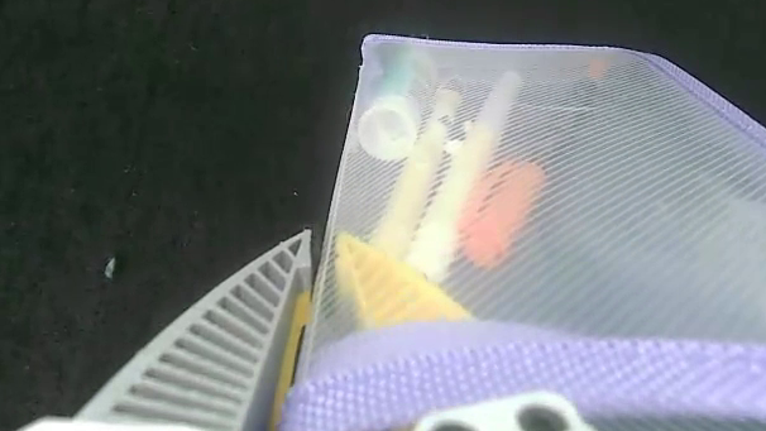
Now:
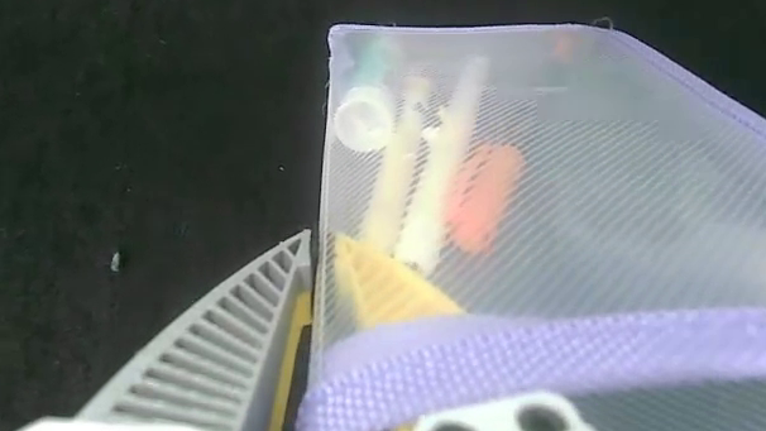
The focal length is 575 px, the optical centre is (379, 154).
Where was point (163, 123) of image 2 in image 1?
[181, 130]
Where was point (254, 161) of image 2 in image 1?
[268, 181]
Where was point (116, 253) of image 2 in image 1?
[112, 259]
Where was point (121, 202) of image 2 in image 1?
[125, 206]
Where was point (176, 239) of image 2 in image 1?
[176, 252]
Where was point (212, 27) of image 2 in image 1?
[246, 41]
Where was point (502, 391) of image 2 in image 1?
on the gripper
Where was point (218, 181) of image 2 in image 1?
[228, 197]
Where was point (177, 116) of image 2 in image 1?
[196, 126]
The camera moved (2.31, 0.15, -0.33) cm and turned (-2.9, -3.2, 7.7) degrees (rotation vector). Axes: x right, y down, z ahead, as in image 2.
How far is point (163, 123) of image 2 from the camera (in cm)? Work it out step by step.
In image 1: (181, 130)
Lens distortion: small
Without the rotation = (181, 130) rotated by (2.9, 3.2, -7.7) degrees = (212, 126)
Parallax in x = 212 - 163 = 49 px
Pixels from centre = 212 - 379 = -167 px
Depth = (focal length · move right - pixels from centre · move ahead) / parallax = (575 · 2.31 - (-167) · (-0.33)) / 49 = (1328.25 - 55.11) / 49 = 1273.14 / 49 = 26.0 cm
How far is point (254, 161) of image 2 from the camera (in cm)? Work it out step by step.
In image 1: (268, 181)
Lens distortion: small
Without the rotation = (268, 181) rotated by (2.9, 3.2, -7.7) degrees = (304, 164)
Parallax in x = 304 - 254 = 50 px
Pixels from centre = 304 - 379 = -75 px
Depth = (focal length · move right - pixels from centre · move ahead) / parallax = (575 · 2.31 - (-75) · (-0.33)) / 50 = (1328.25 - 24.75) / 50 = 1303.5 / 50 = 26.1 cm
